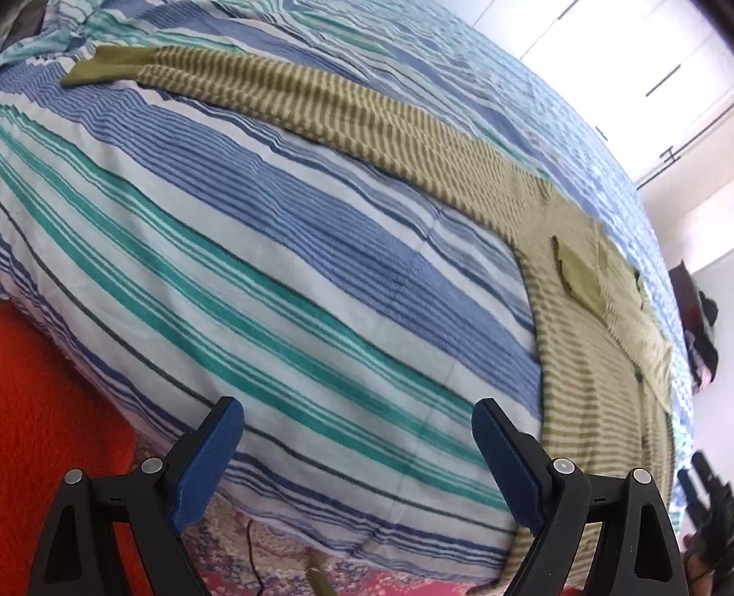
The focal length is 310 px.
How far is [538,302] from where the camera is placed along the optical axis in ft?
0.70

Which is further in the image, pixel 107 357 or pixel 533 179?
pixel 533 179

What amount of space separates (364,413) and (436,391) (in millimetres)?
39

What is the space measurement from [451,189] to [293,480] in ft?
0.73

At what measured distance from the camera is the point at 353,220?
0.553 feet

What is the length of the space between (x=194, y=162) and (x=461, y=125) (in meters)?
0.31

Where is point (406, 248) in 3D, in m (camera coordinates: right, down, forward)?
(0.023, -0.029, 0.177)

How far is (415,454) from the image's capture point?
0.13m

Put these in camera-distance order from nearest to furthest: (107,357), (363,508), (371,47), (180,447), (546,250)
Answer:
(180,447)
(107,357)
(363,508)
(546,250)
(371,47)

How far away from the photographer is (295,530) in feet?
0.42

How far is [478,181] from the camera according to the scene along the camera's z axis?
0.857 feet

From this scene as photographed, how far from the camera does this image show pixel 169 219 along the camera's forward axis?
122mm

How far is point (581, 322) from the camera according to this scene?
0.769 feet

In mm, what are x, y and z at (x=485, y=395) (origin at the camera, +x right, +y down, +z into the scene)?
(66, 53, 158)

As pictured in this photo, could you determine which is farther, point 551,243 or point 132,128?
point 551,243

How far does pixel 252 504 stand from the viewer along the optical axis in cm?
11.7

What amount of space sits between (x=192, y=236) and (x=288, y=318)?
0.06 meters
